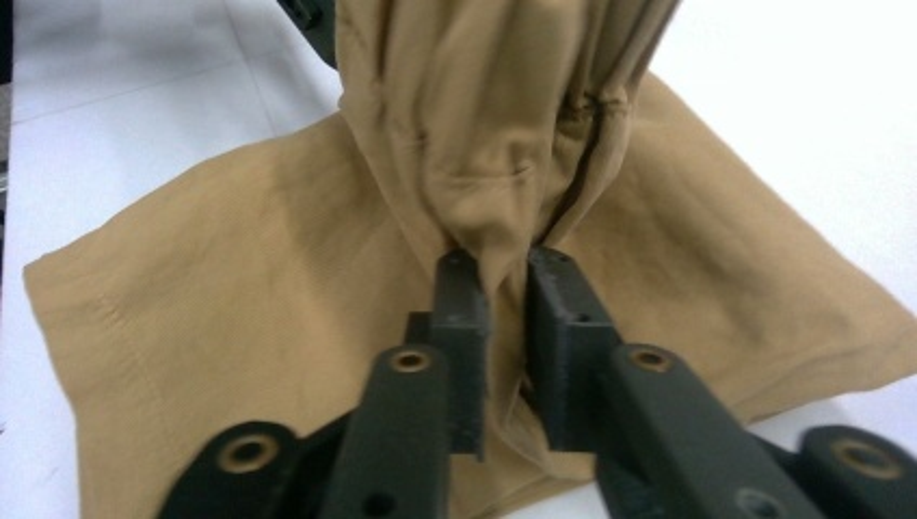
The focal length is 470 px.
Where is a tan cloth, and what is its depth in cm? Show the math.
Position in the image: (221, 308)
Edge pixels: (61, 379), (729, 153)
Span in pixels = √((729 - 61)² + (379 - 153)²) = 705 px
Physical span ≈ 23.6 cm
Distance from the camera = focal length · physical span / span in pixels = 470 · 23.6 / 705 = 15.7 cm
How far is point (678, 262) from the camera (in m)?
0.15
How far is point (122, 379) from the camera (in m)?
0.14
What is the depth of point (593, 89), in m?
0.09
